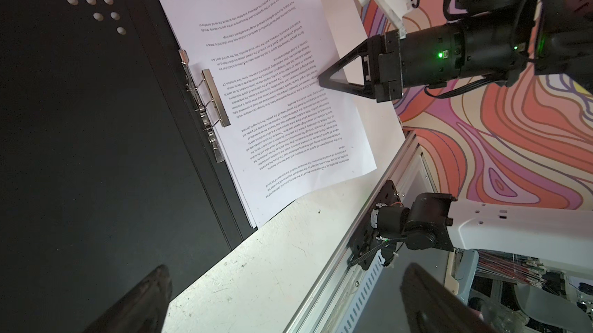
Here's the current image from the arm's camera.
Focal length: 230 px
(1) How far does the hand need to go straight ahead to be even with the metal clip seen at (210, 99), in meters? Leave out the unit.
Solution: 0.238
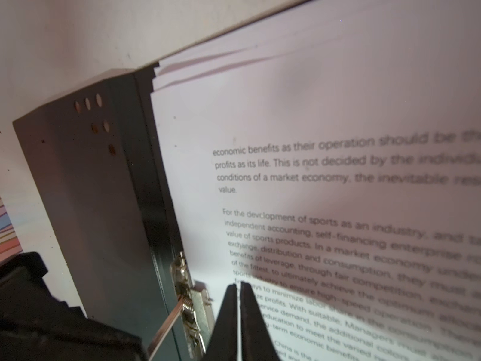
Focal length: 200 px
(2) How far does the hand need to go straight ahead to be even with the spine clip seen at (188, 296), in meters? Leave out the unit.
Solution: 0.031
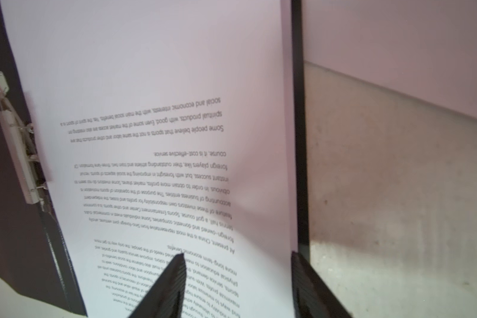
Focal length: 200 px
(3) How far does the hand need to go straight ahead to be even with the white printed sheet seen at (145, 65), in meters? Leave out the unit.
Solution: 0.065
